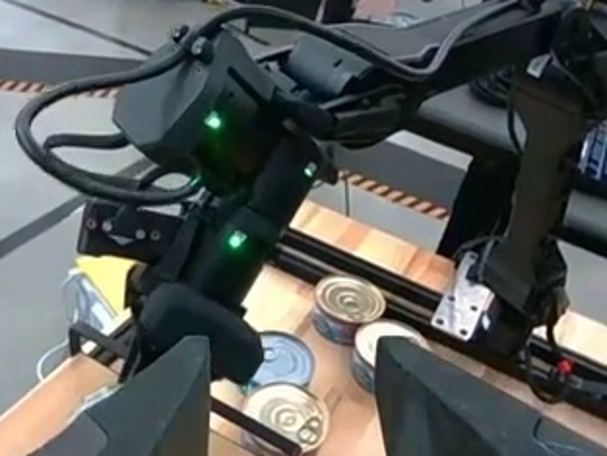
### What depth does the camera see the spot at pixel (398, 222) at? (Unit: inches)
It's about 101.6 in away.

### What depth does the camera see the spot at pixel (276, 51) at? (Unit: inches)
It's about 15.3 in away.

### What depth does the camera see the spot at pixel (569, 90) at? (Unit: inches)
It's about 20.0 in away.

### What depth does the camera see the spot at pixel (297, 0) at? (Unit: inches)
It's about 158.3 in away.

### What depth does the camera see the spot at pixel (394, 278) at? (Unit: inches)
It's about 34.2 in away.

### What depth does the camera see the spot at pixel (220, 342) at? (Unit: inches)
It's about 13.5 in away.

